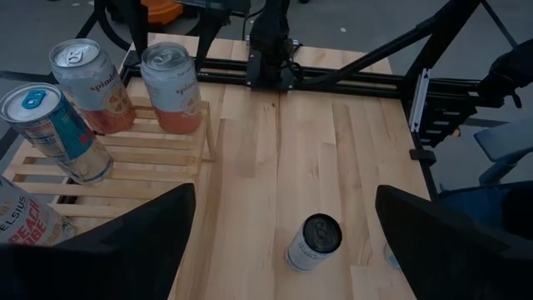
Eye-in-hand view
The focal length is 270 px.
The gripper is lined up with the lid @ (75, 52) once it moves 23.7 cm to the left and 5.8 cm up.
In the gripper's forward direction, the gap from the tips to the silver can @ (315, 244) measures 19.4 cm.
Getting the TCP in line with the silver can @ (315, 244) takes 5.0 cm to the right and 17.8 cm down.
Looking down the gripper's axis, the fingertips are behind the lid @ (75, 52) by 23.6 cm.
